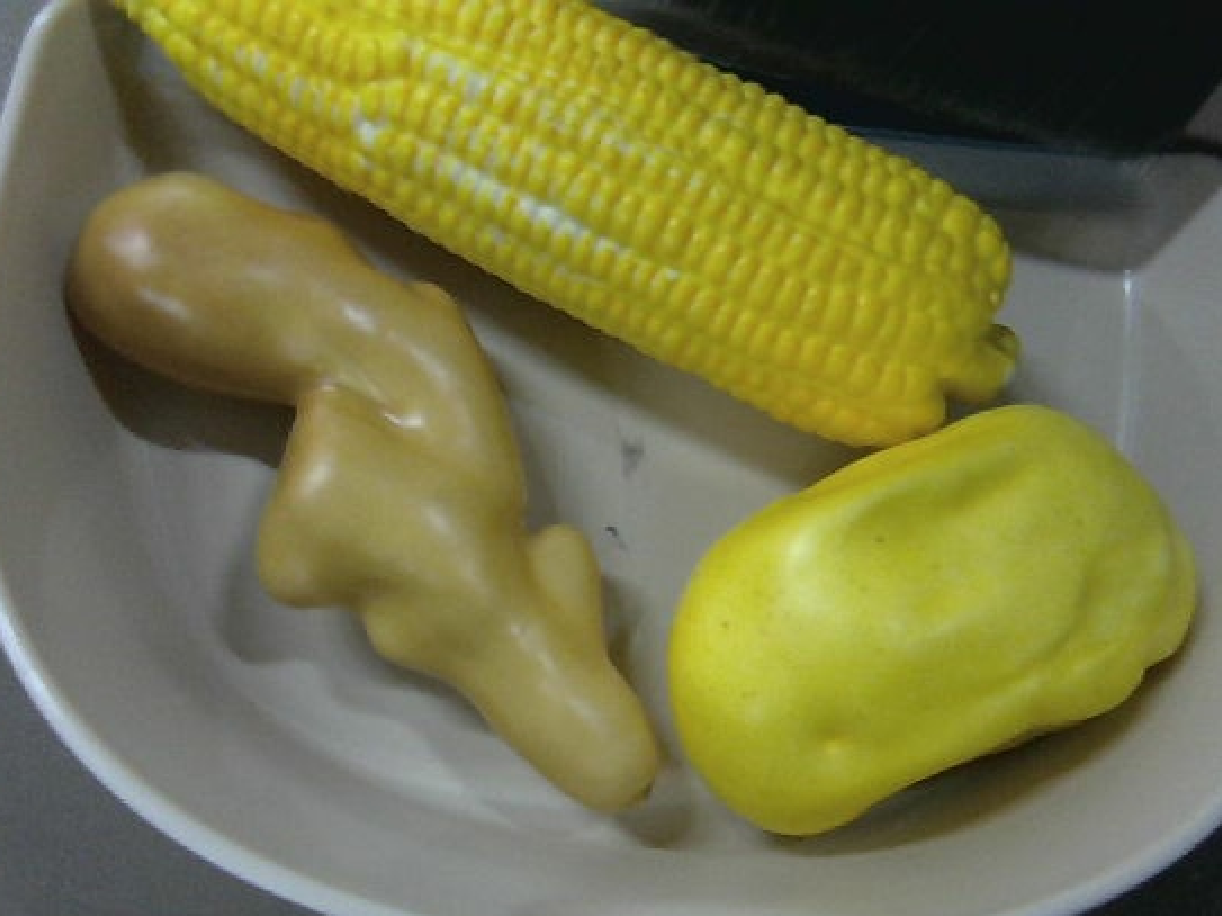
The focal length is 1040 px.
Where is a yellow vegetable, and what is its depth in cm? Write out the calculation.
Position in the image: (971, 590)
Edges: (676, 716), (1164, 507)
Apparent size = sqrt((1164 - 676)^2 + (716 - 507)^2) = 531 px
Actual size: about 8.9 cm
Distance = focal length * actual size / apparent size = 1040 * 8.9 / 531 = 17.4 cm
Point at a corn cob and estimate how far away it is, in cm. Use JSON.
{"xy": [656, 196], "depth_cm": 17.1}
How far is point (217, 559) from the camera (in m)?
0.192
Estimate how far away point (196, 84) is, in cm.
18.4
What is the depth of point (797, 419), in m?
0.183
